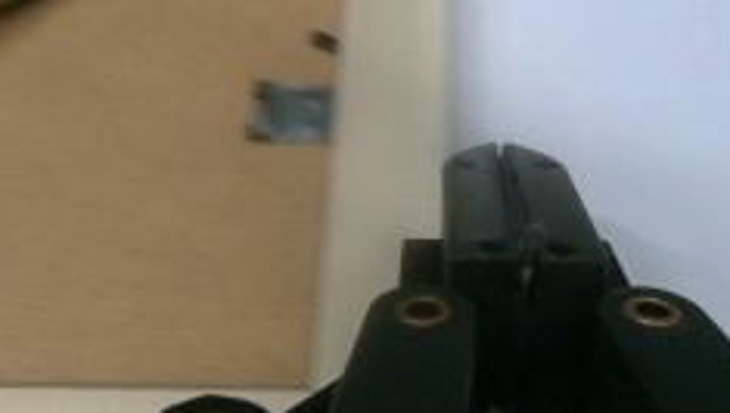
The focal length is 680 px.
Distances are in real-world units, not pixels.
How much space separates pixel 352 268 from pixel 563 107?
7.3cm

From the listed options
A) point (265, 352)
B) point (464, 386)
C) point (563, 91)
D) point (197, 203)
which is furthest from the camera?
point (563, 91)

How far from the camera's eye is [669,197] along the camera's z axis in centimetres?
14.4

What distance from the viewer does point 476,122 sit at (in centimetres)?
15.5

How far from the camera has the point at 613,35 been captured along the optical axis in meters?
0.164

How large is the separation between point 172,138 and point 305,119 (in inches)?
1.13

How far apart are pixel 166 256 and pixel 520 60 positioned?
0.308 ft

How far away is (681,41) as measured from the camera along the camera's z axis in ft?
0.532

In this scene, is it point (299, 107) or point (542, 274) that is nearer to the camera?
point (542, 274)

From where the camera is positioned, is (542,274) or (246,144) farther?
(246,144)

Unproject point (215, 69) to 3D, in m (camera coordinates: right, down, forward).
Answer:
(-0.035, -0.032, 0.162)

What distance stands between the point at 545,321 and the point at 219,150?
8.6 centimetres

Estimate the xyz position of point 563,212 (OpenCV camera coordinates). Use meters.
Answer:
(0.026, 0.001, 0.085)

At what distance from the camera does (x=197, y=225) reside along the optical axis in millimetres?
129

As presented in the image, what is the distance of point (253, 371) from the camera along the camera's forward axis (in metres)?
0.111

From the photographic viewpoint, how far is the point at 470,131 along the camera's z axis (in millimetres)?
153

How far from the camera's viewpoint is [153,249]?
0.129m

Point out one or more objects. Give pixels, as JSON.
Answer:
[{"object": "brown backing board", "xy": [7, 187]}]
